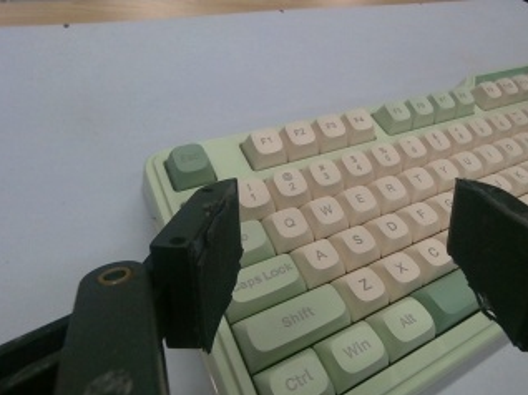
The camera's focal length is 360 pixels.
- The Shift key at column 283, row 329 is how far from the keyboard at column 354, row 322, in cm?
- roughly 2.9 cm
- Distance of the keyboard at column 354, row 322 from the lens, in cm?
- The camera is 13.7 cm from the keyboard at column 354, row 322.
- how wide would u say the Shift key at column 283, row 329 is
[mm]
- Roughly 16 mm.
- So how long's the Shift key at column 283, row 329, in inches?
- It's about 1.5 in long.
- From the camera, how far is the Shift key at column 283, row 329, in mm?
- Estimated at 124 mm.
